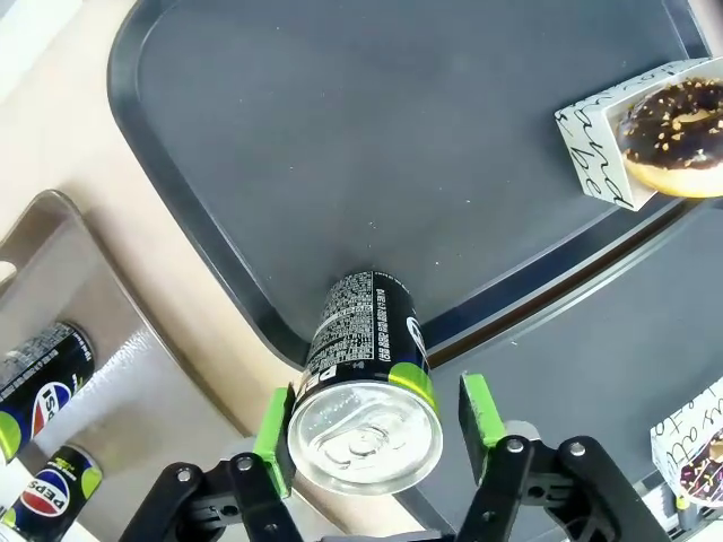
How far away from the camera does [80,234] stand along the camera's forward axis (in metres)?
0.222

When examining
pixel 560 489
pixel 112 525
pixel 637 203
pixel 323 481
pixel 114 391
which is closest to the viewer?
pixel 560 489

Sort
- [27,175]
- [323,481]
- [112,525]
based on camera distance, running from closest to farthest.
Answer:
[323,481] < [27,175] < [112,525]

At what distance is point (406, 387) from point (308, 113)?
0.149 meters

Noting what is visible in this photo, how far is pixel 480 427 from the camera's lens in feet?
0.357

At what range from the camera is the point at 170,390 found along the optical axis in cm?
25.7

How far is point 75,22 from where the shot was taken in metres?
0.177

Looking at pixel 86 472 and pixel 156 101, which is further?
pixel 86 472

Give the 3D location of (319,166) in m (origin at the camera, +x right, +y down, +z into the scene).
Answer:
(-0.022, -0.058, 0.209)

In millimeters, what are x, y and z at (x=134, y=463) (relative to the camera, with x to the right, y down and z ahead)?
(-193, 160, 287)

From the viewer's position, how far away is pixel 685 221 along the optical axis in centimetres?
21.3

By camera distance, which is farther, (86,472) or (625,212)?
(86,472)

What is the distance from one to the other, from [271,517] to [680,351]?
1.031 feet

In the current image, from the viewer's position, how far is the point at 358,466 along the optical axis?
0.415 feet

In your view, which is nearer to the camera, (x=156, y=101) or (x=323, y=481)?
(x=323, y=481)

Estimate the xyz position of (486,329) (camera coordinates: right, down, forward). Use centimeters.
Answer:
(7.6, 3.2, 23.9)

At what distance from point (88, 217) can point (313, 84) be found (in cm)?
16.3

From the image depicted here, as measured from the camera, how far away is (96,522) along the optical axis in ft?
1.038

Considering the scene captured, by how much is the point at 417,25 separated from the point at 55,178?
24.2 cm

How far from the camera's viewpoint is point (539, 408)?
25.9cm

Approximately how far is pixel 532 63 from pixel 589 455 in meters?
0.193

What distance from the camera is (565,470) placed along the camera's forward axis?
0.286 feet

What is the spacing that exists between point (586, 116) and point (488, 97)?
0.054m
